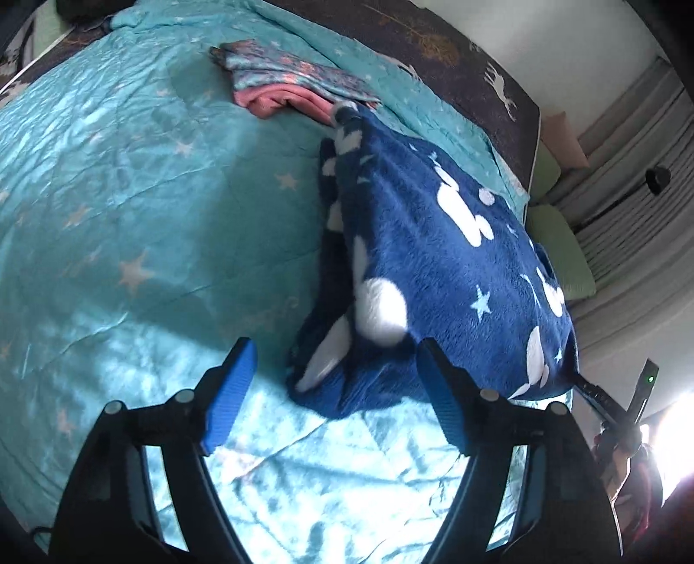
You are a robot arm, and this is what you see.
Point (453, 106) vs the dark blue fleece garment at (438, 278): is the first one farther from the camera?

Yes.

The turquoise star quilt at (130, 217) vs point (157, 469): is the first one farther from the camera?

Yes.

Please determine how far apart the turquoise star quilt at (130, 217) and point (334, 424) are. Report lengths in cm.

About 19.2 cm.

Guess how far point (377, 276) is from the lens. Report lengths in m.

About 0.126 m.

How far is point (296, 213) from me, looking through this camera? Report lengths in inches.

About 7.8 in.

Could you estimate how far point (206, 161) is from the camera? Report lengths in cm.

About 19.0 cm.

